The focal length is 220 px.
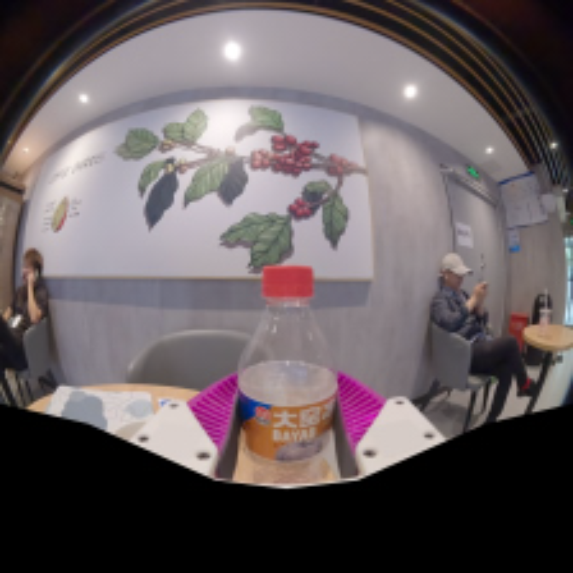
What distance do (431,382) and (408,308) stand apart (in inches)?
30.68

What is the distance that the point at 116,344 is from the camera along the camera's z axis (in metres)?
1.028

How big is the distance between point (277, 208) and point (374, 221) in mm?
626

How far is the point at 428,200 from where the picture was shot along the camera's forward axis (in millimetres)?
1407

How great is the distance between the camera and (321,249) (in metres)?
1.204

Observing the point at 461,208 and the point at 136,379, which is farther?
the point at 461,208

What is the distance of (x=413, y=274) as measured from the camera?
1.373 metres

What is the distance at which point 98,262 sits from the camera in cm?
95.8

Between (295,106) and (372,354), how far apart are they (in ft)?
5.750

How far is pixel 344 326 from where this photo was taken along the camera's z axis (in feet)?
4.182

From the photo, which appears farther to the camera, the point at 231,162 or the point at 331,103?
the point at 331,103

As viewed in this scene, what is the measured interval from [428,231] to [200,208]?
1.557 m

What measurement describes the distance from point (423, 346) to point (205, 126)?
7.025 feet

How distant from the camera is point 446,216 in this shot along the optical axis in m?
1.454

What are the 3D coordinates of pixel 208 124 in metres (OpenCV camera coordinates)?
(-0.489, -1.009, 1.059)

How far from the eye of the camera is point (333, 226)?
1.216m

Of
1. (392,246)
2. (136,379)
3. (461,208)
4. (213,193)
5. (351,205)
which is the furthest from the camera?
(461,208)

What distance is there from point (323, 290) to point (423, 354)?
3.262 feet

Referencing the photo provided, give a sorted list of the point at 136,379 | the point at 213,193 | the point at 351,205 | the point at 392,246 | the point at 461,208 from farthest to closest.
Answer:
the point at 461,208 > the point at 392,246 > the point at 351,205 > the point at 213,193 > the point at 136,379

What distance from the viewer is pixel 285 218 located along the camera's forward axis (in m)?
1.163

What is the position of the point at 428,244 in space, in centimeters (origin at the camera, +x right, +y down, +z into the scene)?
(105.5, -30.6, 140.3)

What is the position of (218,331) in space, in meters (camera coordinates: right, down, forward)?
(-0.342, 0.231, 1.078)

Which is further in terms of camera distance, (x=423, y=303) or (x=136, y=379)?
(x=423, y=303)
